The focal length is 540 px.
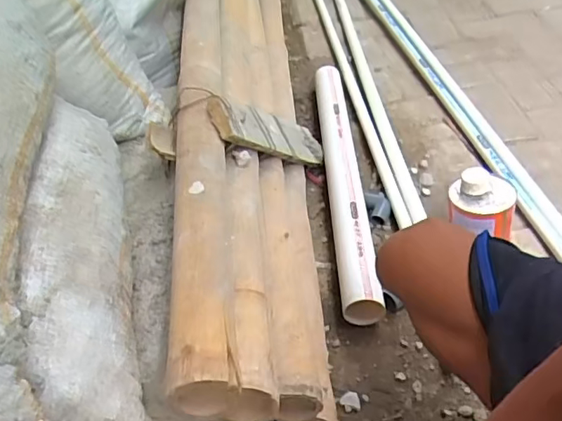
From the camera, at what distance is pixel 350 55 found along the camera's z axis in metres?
1.414

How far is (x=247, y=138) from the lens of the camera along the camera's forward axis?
0.773 meters

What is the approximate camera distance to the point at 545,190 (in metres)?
0.955

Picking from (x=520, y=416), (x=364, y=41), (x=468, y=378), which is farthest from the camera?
(x=364, y=41)

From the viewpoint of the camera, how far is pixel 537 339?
44.4cm

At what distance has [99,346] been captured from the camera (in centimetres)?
49.4

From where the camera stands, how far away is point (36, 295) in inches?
18.83

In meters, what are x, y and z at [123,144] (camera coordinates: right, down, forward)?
(-0.250, -0.105, 0.867)

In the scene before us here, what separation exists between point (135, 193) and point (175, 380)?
0.383 meters

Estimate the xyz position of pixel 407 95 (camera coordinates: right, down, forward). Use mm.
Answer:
(281, -256, 1212)

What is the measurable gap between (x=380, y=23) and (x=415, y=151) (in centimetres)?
57.6

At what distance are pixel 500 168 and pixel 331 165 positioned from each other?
30.7 cm

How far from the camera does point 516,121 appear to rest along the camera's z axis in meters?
1.118

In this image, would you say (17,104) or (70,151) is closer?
(17,104)

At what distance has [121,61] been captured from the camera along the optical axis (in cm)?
84.3

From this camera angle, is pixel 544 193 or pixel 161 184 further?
pixel 544 193

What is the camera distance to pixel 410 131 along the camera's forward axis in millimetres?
1116

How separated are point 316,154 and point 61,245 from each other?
0.623 m

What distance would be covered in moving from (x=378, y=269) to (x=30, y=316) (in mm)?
336

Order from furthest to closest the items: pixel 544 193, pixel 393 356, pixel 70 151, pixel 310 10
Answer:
pixel 310 10 > pixel 544 193 > pixel 393 356 > pixel 70 151

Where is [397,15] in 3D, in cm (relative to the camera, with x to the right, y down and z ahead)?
(33.6, -56.3, 157.1)

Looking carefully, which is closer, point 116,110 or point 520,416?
point 520,416

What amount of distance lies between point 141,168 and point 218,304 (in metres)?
0.365
